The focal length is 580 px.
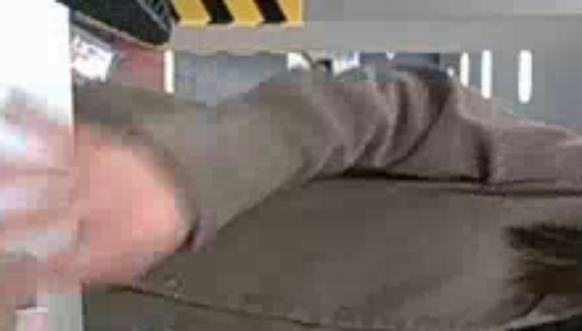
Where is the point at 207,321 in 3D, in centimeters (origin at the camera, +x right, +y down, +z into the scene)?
(-7.4, 14.3, 54.1)

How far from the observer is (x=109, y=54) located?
6.861 ft

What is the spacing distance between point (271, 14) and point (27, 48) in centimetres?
165.9

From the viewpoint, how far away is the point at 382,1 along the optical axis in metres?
2.001

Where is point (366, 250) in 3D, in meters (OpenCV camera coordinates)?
(0.069, 0.077, 0.517)

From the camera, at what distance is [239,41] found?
8.220 ft

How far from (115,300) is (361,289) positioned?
0.233m

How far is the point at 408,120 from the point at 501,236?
0.449ft

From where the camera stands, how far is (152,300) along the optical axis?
1.835 ft

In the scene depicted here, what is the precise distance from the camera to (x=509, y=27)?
6.912 ft

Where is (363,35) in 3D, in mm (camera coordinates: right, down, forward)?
(299, -524, 2321)

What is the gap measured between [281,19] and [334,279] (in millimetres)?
1692

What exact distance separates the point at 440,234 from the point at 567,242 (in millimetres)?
122

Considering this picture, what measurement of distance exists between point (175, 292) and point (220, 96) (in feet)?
11.720

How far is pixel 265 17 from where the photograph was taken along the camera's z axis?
6.889ft

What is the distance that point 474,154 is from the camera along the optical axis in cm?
51.5

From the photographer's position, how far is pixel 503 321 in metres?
0.486

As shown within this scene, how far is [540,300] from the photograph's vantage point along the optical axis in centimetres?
48.4
